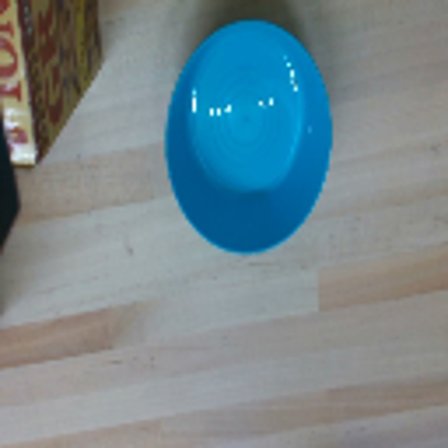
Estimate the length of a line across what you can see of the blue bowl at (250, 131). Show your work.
Real size ≈ 11.8 cm
Edges: (166, 138), (330, 138)
Size in pixels = 330 − 166 = 164 px
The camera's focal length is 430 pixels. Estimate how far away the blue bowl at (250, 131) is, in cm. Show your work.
Distance = focal length × real size / size in pixels = 430 × 11.8 / 164 = 30.9 cm
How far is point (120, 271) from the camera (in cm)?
36.8
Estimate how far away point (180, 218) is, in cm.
35.1
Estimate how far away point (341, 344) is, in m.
0.408
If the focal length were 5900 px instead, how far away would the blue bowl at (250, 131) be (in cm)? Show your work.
Distance = focal length × real size / size in pixels = 5900 × 11.8 / 164 = 424.5 cm
